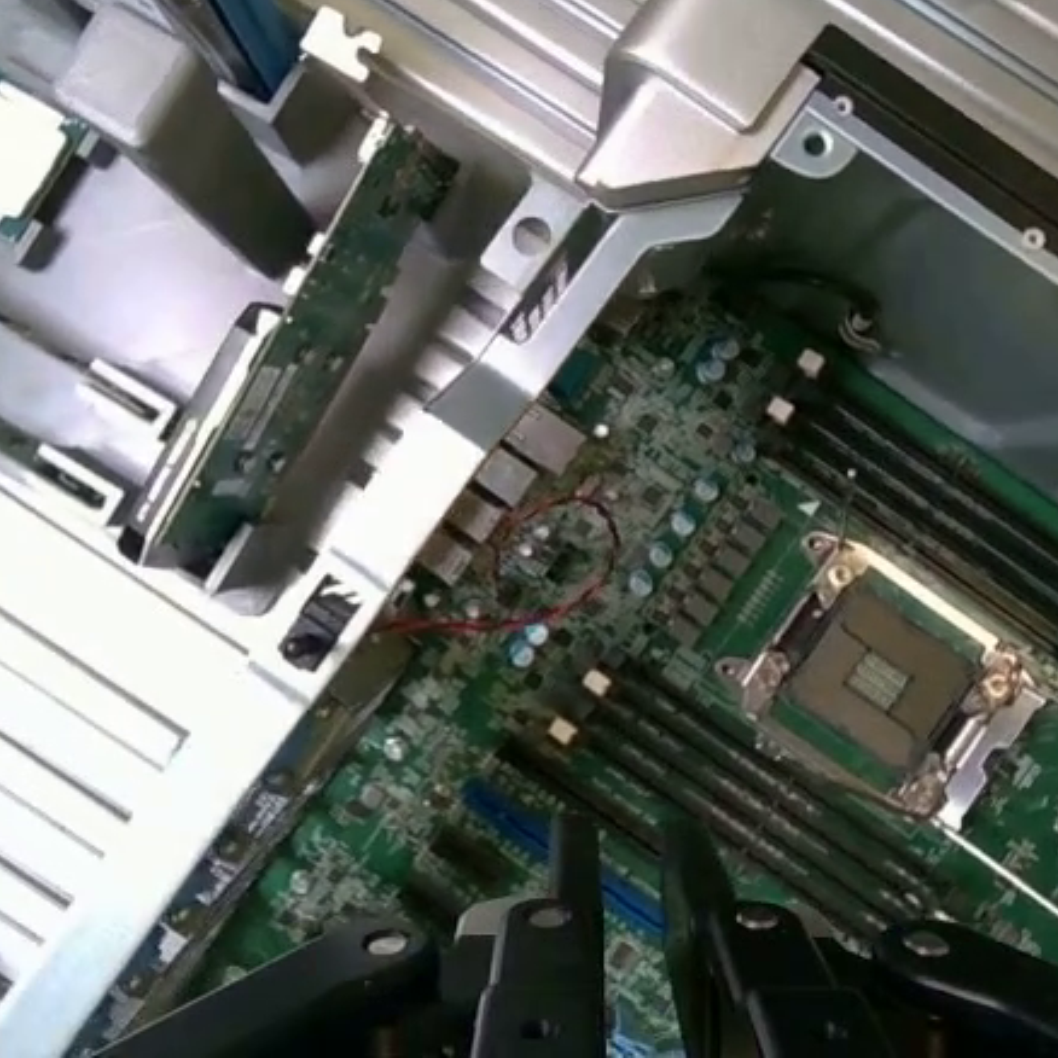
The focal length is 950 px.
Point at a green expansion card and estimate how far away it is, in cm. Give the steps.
Pixel: (264, 394)
Opposite edges: (163, 564), (419, 137)
Size in pixels = √((419 - 163)² + (564 - 137)²) = 498 px
True size ≈ 15.8 cm
Distance from the camera = focal length · true size / size in pixels = 950 · 15.8 / 498 = 30.1 cm
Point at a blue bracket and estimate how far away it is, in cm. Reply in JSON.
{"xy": [264, 44], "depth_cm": 31.4}
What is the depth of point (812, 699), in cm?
34.5
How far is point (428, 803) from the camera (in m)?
0.34
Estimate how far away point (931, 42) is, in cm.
37.6
